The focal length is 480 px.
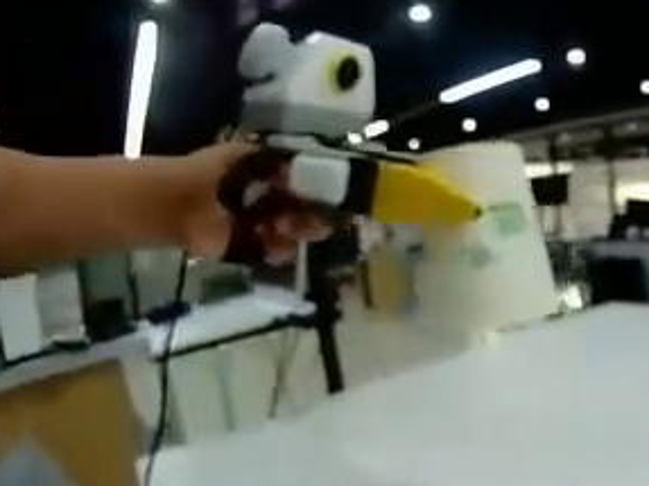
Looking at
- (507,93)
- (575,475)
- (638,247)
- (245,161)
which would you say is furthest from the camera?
(507,93)

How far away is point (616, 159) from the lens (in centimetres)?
476.5

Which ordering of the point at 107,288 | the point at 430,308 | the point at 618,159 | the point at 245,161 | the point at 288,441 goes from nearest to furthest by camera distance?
the point at 430,308
the point at 245,161
the point at 288,441
the point at 618,159
the point at 107,288

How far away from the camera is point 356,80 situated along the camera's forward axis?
0.293m

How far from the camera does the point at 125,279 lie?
6.222m

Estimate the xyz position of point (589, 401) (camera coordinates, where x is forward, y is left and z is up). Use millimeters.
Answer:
(538, -347, -207)

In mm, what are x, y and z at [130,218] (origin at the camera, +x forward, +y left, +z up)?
(316, 138, 22)

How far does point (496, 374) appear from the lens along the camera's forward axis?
0.728 metres

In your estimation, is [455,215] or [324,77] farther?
[324,77]

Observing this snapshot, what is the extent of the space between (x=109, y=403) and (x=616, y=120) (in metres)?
5.550

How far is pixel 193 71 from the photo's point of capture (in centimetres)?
90.7

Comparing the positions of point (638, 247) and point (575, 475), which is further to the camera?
point (638, 247)

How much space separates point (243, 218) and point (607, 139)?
18.710ft

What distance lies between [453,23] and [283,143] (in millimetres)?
4258

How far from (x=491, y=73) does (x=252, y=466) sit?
4736mm

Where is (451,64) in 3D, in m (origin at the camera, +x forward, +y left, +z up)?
(4.738, -1.199, 1.932)

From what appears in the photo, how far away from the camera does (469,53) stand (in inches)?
175.55

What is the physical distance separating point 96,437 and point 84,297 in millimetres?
5010

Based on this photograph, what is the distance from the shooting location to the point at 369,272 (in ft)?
18.653

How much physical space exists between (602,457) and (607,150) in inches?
216.19

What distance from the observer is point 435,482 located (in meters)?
0.423

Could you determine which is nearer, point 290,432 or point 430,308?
point 430,308

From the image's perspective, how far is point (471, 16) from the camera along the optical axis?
3.774 metres
